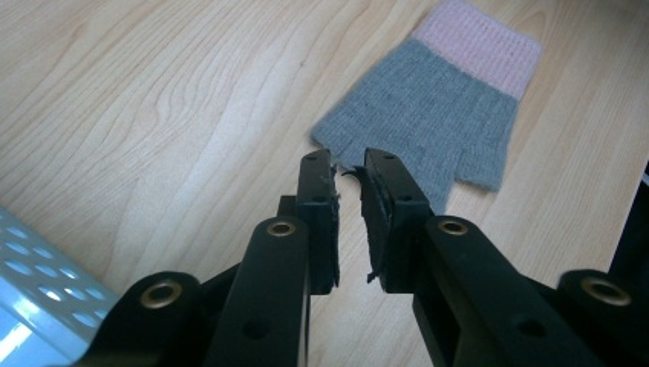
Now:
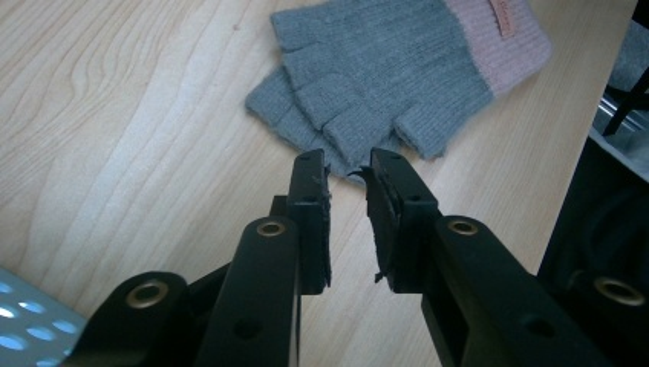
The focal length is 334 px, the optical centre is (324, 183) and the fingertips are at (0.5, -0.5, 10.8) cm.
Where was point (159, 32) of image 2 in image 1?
[234, 67]
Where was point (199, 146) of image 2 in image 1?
[267, 172]
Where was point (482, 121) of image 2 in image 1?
[533, 159]
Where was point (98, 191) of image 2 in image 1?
[175, 210]
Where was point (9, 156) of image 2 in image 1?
[101, 174]
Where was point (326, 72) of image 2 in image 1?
[381, 110]
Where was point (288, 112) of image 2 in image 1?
[350, 145]
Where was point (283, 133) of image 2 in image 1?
[346, 165]
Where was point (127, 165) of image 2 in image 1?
[201, 187]
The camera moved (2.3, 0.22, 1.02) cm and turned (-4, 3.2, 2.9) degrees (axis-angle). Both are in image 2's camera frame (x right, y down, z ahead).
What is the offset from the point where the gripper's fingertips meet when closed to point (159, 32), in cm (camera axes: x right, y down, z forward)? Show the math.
Match in image 1: (234, 67)
Lens distortion: small
Corrected for the turn = (234, 67) rotated by (4, -3.2, -2.9) degrees = (204, 43)
Disparity in x = 204 - 159 = 45 px
Pixels from centre = 204 - 324 = -120 px
Depth = (focal length * move right - pixels from centre * move ahead) / disparity = (334 * 2.3 - (-120) * 1.02) / 45 = (768.2 - (-122.4)) / 45 = 890.6 / 45 = 19.8 cm
Right of the camera ≈ -9.9 cm
Down from the camera ≈ -9.1 cm
From the fingertips = (right, down, depth) - fingertips = (-9.9, -9.1, 19.8) - (0.5, -0.5, 10.8) = (-10.4, -8.6, 9.0) cm
Would closing now pinch that exact spot? no
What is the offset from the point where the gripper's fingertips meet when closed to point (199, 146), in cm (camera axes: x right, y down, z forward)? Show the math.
Match in image 1: (267, 172)
Lens distortion: small
Corrected for the turn = (267, 172) rotated by (4, -3.2, -2.9) degrees = (246, 152)
Disparity in x = 246 - 199 = 47 px
Pixels from centre = 246 - 324 = -78 px
Depth = (focal length * move right - pixels from centre * move ahead) / disparity = (334 * 2.3 - (-78) * 1.02) / 47 = (768.2 - (-79.56)) / 47 = 847.76 / 47 = 18.0 cm
Right of the camera = (x - centre x) * depth / focal length = (199 - 324) * 18.0 / 334 = -6.7 cm
Down from the camera = (y - centre y) * depth / focal length = (146 - 183) * 18.0 / 334 = -2.0 cm
From the fingertips = (right, down, depth) - fingertips = (-6.7, -2.0, 18.0) - (0.5, -0.5, 10.8) = (-7.2, -1.5, 7.2) cm
Would closing now pinch that exact spot? no
